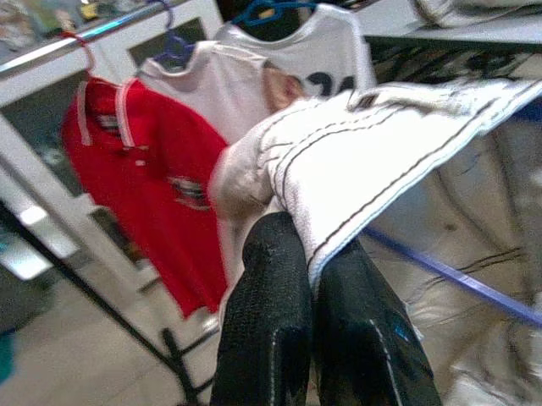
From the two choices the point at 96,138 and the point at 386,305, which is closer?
the point at 386,305

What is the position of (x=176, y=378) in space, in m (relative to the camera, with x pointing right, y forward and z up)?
(-0.268, 0.951, -0.480)

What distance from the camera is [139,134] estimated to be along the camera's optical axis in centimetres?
54.7

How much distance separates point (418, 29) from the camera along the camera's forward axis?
24.87 inches

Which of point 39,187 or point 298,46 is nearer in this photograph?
point 298,46

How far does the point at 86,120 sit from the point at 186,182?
0.197 meters

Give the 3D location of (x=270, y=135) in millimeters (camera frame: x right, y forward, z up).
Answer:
(-1, 121, 25)

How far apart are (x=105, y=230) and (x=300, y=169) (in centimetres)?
108.7

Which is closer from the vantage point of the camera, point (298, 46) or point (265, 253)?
point (265, 253)

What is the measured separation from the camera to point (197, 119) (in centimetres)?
54.1

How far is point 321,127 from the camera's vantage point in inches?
4.24

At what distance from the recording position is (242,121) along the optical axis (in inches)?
25.15

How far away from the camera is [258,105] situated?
2.021ft

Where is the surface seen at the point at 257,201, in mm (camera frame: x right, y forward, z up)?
(-6, 126, 1)

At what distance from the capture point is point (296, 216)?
0.075m

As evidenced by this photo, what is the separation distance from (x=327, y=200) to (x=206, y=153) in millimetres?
517

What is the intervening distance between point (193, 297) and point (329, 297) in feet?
2.972

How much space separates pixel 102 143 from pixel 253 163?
1.835 feet

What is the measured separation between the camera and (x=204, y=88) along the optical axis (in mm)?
609

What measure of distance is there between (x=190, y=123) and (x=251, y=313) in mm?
522

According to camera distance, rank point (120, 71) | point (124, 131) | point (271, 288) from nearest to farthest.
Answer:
point (271, 288)
point (124, 131)
point (120, 71)

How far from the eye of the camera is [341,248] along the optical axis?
0.223 ft

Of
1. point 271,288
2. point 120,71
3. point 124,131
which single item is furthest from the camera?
point 120,71
